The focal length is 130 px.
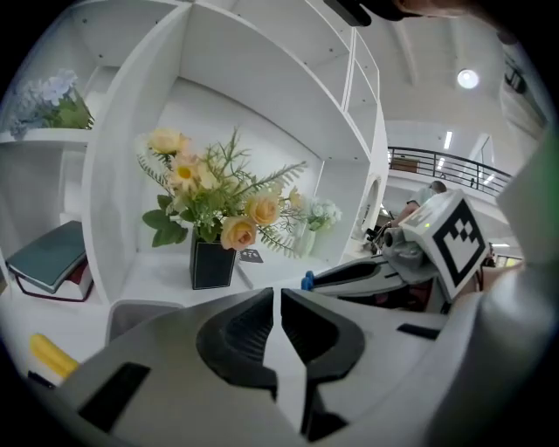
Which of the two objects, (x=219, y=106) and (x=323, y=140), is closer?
(x=219, y=106)

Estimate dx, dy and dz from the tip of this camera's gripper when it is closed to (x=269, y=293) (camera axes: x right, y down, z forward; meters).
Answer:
(-0.015, 0.001, -0.016)

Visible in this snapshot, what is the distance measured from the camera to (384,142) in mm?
1368

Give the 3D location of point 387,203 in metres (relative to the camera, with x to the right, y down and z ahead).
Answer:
(3.448, -0.631, 3.492)

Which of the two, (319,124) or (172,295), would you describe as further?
(319,124)

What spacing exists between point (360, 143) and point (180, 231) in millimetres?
551

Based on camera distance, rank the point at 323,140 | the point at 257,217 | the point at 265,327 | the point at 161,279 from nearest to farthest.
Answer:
the point at 265,327, the point at 257,217, the point at 161,279, the point at 323,140

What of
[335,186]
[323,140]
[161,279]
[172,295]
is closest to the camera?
[172,295]

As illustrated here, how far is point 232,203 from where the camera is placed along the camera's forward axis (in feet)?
0.428

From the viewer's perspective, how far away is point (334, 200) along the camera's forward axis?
1.922ft

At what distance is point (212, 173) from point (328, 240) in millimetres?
582

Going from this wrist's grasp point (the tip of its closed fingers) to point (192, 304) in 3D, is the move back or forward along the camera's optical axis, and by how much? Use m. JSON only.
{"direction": "forward", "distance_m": 0.094}

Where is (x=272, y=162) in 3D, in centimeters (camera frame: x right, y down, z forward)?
(-2.3, -23.3, 47.7)

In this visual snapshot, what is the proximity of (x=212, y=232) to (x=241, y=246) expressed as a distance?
0.156 feet

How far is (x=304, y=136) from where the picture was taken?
1.520 feet

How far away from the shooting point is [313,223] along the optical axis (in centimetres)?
56.7

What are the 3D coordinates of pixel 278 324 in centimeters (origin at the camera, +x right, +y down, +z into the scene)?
(-0.2, 20.1, 22.6)

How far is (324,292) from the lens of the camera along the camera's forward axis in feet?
0.380

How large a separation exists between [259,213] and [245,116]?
16.58 inches

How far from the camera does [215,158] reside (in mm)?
109

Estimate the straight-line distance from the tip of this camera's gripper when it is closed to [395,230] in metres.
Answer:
0.132

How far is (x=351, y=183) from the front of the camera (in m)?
0.527

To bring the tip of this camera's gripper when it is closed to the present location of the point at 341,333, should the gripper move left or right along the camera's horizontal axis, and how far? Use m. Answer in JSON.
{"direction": "right", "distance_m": 0.020}

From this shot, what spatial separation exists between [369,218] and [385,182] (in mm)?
999

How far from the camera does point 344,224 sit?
1.781 ft

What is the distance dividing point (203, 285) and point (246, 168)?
0.374 m
